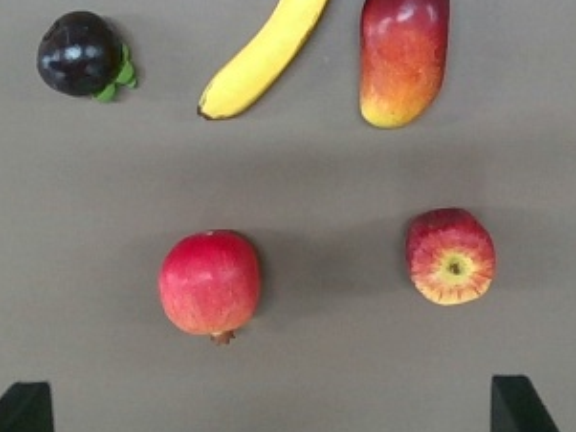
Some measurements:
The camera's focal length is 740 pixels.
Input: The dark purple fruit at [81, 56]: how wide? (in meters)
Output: 0.061 meters
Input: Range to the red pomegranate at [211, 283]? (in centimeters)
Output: 54.0 centimeters
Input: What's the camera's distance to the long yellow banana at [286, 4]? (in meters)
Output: 0.531 meters
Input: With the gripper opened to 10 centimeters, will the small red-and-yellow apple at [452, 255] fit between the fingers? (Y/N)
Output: Y
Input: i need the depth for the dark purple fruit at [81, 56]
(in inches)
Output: 20.8 inches
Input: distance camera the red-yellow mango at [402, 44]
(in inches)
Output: 20.2 inches
